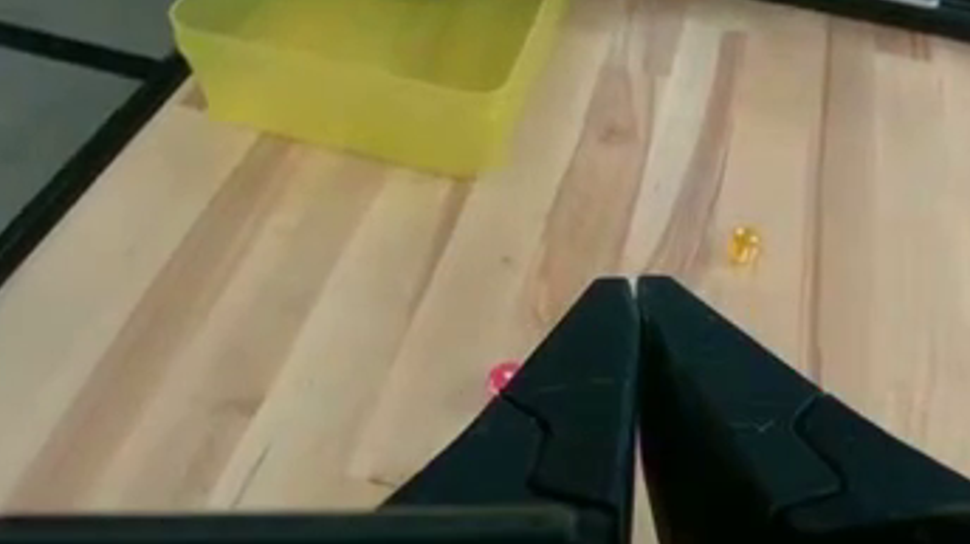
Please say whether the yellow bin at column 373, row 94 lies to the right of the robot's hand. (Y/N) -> N.
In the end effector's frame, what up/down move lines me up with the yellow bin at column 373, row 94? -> For the arm to point straight at the yellow bin at column 373, row 94, its up/down shift in the gripper frame is 7.1 centimetres down.
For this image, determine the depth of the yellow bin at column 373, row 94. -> The z-distance from the camera to the yellow bin at column 373, row 94 is 47.0 centimetres.
